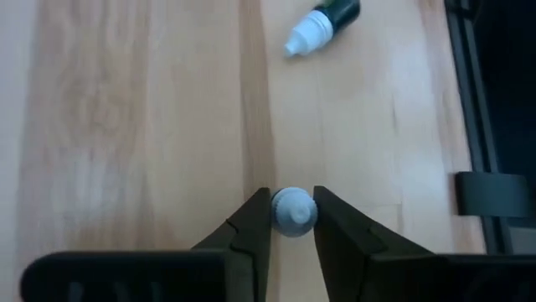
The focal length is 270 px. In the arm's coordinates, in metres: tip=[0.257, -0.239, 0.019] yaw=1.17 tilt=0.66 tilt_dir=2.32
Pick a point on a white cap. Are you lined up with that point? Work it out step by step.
White cap: at (311, 33)
Spot straight below the gripper: (294, 200)
Offset right in the picture: about 0.012 m
Offset up in the picture: about 0.082 m
Picture right, in the arm's axes = (cos(yaw), sin(yaw)) = (cos(1.17), sin(1.17)) = (0.390, 0.921)
Picture up, in the arm's axes = (-sin(yaw), cos(yaw)) = (-0.921, 0.390)
Move = offset right * picture right + offset up * picture up = 0.012 * (0.390, 0.921) + 0.082 * (-0.921, 0.390) = (-0.071, 0.043) m
Target = tip + move = (0.257, -0.239) + (-0.071, 0.043) = (0.186, -0.196) m
Distance to move = sqrt((-0.071)^2 + 0.043^2) = 0.083 m
Lined up (within 0.02 m)? 0.083 >= 0.02, so no
